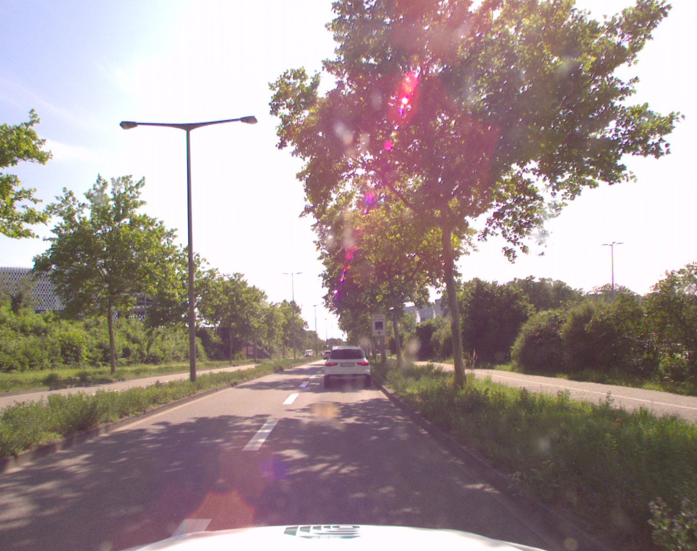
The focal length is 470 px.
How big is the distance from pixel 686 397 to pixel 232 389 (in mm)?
14091

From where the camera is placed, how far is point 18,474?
5.24 m

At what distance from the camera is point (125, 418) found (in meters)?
9.07

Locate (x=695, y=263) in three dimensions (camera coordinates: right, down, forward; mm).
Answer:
(9809, -244, 14256)

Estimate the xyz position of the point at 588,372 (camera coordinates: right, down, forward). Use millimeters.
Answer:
(9249, 3797, 18539)

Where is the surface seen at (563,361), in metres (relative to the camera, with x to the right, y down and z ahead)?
(10.39, 4.23, 23.26)

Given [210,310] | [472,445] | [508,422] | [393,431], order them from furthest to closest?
[210,310] → [393,431] → [508,422] → [472,445]

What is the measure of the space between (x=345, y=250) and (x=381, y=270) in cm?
286

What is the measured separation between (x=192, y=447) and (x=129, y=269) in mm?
21334

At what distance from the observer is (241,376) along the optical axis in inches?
845

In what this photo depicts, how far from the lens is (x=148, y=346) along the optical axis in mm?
56977

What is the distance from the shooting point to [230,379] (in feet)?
62.7

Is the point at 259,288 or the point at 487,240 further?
the point at 259,288

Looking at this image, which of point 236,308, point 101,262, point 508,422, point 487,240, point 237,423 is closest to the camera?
point 508,422

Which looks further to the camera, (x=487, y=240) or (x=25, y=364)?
(x=25, y=364)

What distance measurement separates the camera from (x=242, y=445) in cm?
696

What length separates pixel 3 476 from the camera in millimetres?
5150

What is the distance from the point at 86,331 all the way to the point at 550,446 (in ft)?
182

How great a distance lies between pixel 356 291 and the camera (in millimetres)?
38994

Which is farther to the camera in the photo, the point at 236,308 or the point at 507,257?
the point at 236,308

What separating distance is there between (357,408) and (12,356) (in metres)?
34.7

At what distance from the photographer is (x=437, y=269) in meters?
26.8

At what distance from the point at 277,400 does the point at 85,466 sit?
7.81m
